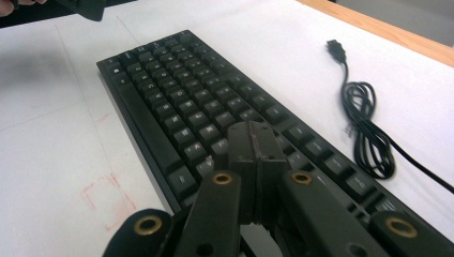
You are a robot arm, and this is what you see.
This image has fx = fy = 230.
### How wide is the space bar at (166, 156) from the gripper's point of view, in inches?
0.6 in

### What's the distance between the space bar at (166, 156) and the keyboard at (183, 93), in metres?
0.072 m

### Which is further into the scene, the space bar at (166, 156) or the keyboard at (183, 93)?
the keyboard

